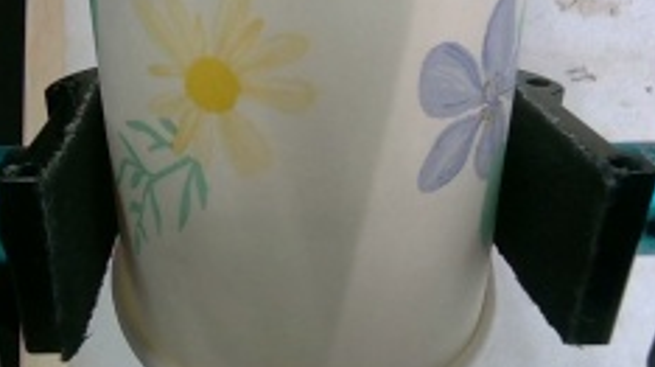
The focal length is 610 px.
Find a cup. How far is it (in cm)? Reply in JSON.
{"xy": [300, 74], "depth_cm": 7.0}
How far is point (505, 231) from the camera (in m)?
0.100
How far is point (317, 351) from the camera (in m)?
0.084
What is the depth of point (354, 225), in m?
0.077
